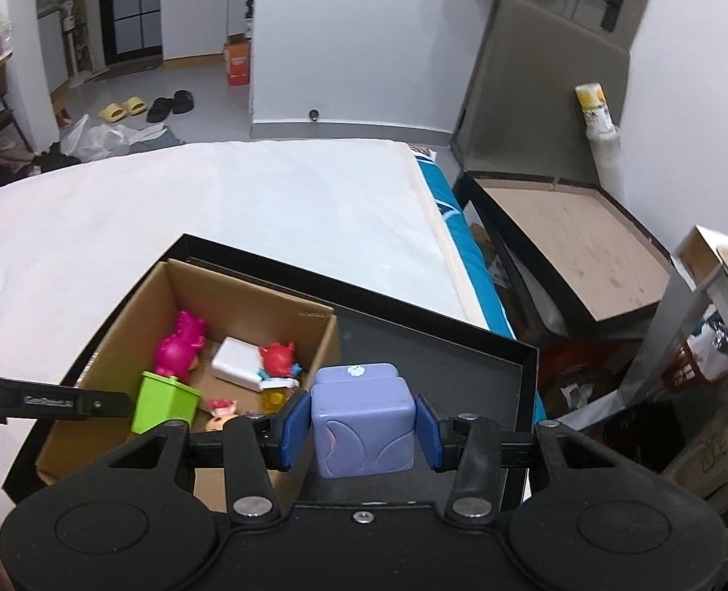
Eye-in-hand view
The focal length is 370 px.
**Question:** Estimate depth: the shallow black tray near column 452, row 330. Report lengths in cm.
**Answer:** Roughly 35.9 cm.

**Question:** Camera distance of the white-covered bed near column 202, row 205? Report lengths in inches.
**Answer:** 18.6 in, roughly.

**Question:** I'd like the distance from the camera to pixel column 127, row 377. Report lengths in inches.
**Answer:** Around 9.4 in.

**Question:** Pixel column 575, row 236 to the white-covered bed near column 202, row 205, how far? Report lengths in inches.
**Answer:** It's about 24.0 in.

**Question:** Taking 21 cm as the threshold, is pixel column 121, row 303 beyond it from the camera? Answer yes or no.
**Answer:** yes

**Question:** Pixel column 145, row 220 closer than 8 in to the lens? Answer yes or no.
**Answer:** no

